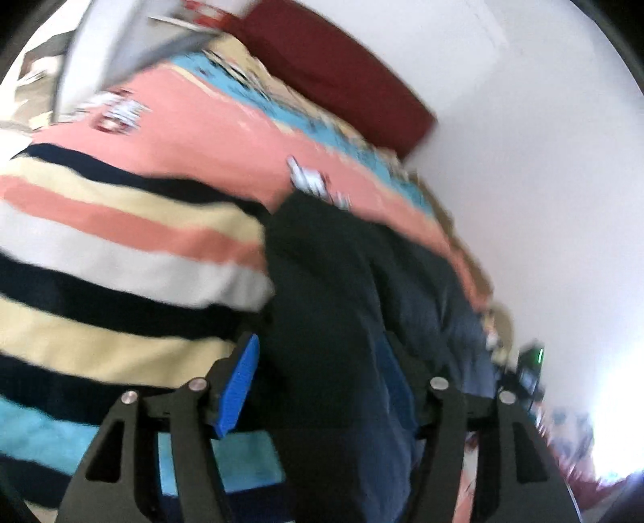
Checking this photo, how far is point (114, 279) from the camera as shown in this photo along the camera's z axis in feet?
0.511

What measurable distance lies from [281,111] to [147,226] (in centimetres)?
79.4

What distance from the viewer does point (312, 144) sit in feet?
2.352

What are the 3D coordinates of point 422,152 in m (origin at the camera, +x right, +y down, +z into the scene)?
(0.751, -0.853, 1.526)

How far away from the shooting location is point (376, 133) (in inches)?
55.18

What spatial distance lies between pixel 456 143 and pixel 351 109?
72.5 centimetres

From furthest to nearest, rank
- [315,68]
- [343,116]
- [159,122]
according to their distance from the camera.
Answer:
[343,116] → [315,68] → [159,122]

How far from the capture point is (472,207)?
1154mm

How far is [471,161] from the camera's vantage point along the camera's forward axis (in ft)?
3.902

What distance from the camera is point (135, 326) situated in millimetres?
151

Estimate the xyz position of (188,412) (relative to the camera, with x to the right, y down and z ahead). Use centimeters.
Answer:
(-3.9, 4.3, 5.9)

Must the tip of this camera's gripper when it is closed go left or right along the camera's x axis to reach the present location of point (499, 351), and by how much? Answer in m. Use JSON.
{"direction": "right", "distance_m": 0.676}

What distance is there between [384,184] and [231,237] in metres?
0.944

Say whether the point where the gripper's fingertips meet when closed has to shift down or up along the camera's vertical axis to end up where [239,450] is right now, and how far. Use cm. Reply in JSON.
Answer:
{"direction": "down", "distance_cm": 9.7}

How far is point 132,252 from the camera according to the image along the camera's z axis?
0.589 ft

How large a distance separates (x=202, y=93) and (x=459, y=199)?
1.357m

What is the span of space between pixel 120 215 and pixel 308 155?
54.7cm

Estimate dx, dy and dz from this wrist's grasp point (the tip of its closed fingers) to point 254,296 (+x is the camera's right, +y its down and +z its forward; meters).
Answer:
(-0.065, -0.009, 0.115)

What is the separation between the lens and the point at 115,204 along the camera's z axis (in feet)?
0.607

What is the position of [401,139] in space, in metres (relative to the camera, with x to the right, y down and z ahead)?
(0.571, -0.904, 1.467)

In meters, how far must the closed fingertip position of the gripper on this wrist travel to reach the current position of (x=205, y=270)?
0.148

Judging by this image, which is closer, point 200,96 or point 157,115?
point 157,115

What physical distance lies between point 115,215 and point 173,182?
0.092 m

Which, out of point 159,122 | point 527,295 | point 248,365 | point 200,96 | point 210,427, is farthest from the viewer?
point 527,295

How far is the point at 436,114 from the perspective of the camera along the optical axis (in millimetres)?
1429

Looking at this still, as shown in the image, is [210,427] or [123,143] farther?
[123,143]
